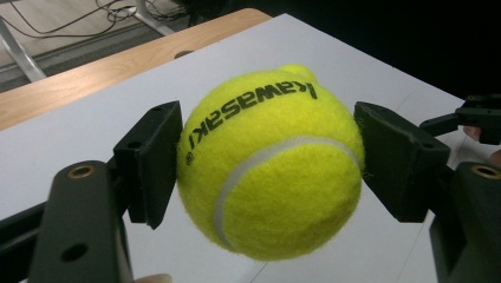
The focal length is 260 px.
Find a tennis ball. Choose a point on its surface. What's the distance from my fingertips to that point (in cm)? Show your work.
Where the fingertips would meet: at (261, 130), depth ≈ 10.8 cm
Tennis ball: at (269, 150), depth ≈ 6.0 cm
Ahead = object depth - fingertip depth = 6.0 - 10.8 = -4.8 cm
Right of the fingertips ≈ 0.0 cm
Down from the fingertips ≈ 0.7 cm
Distance = √(ahead² + right² + down²) = √((-4.8)² + 0.0² + 0.7²) = 4.9 cm
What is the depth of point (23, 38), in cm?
156.6
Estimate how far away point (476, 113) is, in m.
0.273
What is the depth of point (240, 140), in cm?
6.1
